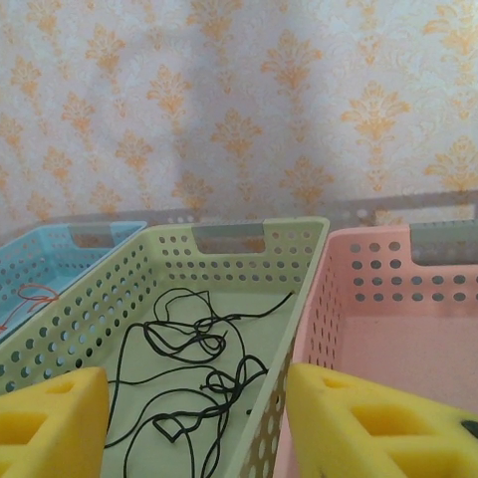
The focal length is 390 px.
**What's the spacing between the jaw tips and the pale green perforated basket at (x=76, y=333)?**
28.3 cm

**In the left-right direction, how far is the pink basket at (x=390, y=321) from the fingers?**
16.6 cm right

**How far does the TCP still need to travel forward to reach the level of the pink basket at (x=390, y=321)?**
19.5 cm

